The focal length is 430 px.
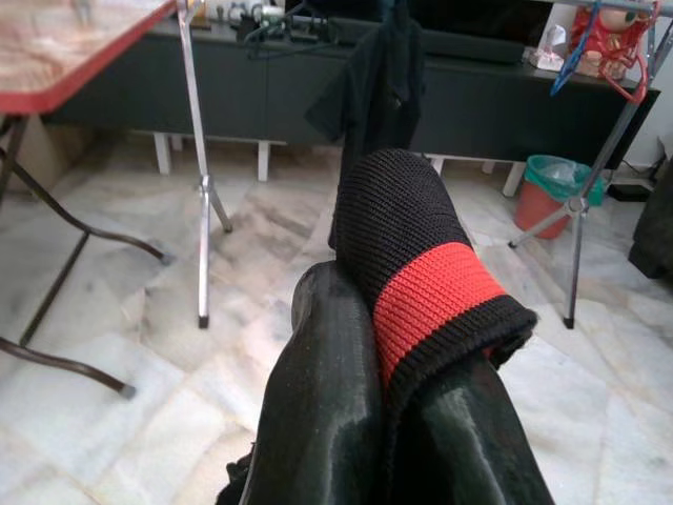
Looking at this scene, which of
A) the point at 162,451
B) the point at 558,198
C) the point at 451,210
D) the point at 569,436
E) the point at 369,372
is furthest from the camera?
the point at 558,198

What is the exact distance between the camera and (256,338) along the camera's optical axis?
42.78 inches

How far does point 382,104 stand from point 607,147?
679 millimetres

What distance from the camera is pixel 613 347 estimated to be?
1232 millimetres

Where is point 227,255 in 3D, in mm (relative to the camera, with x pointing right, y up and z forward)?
(-359, -15, 1350)

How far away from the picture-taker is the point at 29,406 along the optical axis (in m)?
0.86

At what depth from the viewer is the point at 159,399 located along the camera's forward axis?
91.3 cm

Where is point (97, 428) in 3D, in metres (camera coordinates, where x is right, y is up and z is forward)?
(-0.490, -0.360, 0.846)

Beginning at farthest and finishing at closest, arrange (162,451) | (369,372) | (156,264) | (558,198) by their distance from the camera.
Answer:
(558,198), (156,264), (162,451), (369,372)

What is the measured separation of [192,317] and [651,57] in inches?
52.19

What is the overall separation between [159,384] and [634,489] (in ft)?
3.47

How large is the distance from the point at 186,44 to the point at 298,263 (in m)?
0.69

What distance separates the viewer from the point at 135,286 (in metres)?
1.18

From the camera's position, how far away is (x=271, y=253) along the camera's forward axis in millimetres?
1385

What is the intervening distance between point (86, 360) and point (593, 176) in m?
1.42

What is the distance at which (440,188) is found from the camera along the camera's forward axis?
0.280ft

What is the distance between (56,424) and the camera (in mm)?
840

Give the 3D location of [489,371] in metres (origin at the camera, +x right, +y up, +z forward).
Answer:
(0.022, -0.018, 0.061)

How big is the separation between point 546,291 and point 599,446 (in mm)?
545

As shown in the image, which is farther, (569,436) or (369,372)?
(569,436)

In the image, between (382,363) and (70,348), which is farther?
(70,348)

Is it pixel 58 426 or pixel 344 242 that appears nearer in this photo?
pixel 344 242

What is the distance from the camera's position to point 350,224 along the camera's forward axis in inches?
3.31
